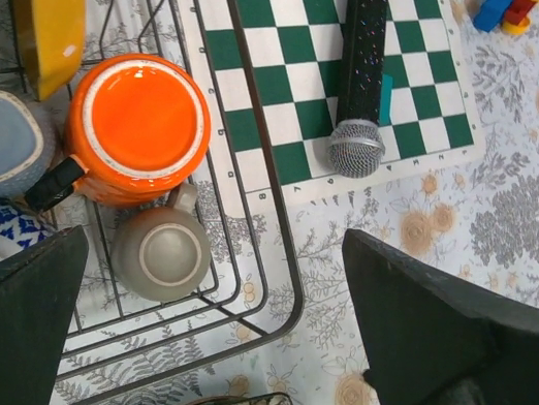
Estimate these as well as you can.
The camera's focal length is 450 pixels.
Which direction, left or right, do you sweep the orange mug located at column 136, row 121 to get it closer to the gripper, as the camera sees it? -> Right.
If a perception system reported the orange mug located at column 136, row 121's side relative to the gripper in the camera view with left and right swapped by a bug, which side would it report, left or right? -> Right.
